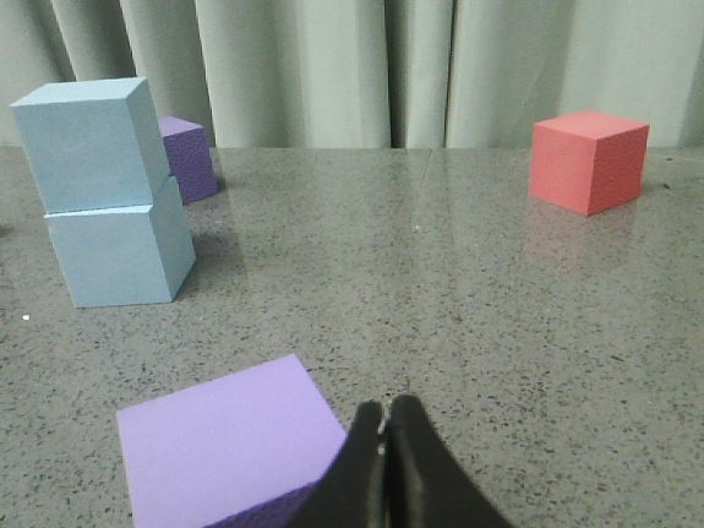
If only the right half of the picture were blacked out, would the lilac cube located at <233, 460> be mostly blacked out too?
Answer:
no
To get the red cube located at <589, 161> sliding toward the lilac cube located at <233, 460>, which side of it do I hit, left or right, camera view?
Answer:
right
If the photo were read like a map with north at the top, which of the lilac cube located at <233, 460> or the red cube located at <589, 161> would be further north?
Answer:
the red cube
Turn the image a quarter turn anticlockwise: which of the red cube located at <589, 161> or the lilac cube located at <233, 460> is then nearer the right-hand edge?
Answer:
the lilac cube
